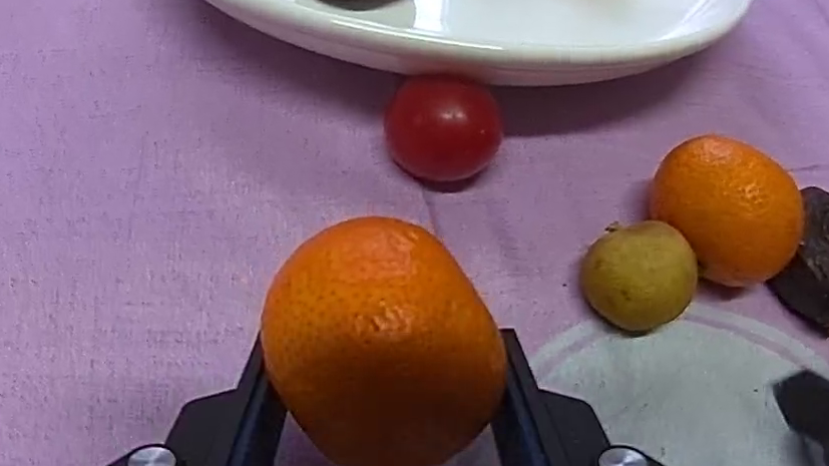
Direction in the image for moving the yellow-green fruit @ <642, 271> to the white plate @ <491, 8>? Answer up or down.
Answer: up
Is the orange @ <380, 343> too wide for a parallel gripper with a 0.02 meters stroke? (Y/N)
Answer: Y.
Does the dark red tomato @ <441, 126> come in wider than 0.02 meters? (Y/N)
Answer: Y.
Which way across the photo must the orange @ <380, 343> be dragged so that it reaches the yellow-green fruit @ <642, 271>? Answer right or left.
Answer: right
To get to the orange @ <380, 343>, which way along the depth axis does the dark red tomato @ <441, 126> move, closer to the camera or farther from it?
Answer: closer
To put the white plate @ <491, 8> where the yellow-green fruit @ <642, 271> is, should it go right or left in the photo?
Answer: right
In image coordinates, is the yellow-green fruit @ <642, 271> located right or left of the dark red tomato @ <441, 126>?
Answer: right
